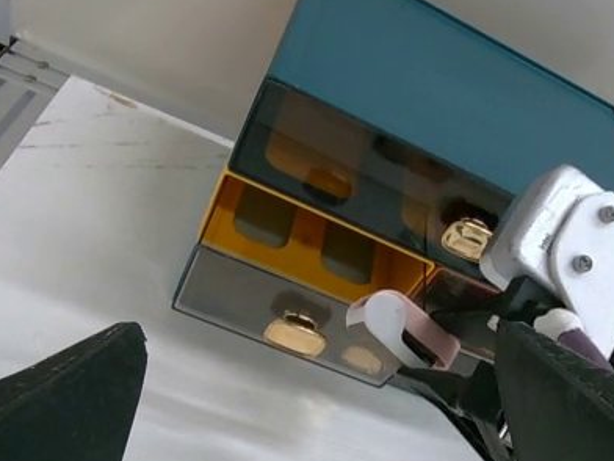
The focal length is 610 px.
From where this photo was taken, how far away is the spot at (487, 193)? Looks like 38.9cm.
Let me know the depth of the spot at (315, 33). Depth: 42.0cm.
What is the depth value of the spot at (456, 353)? Roughly 35.3cm from the viewpoint.
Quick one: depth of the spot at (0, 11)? It's roughly 66.7cm from the lens.
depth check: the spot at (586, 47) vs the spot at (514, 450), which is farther The spot at (586, 47), I'd say.
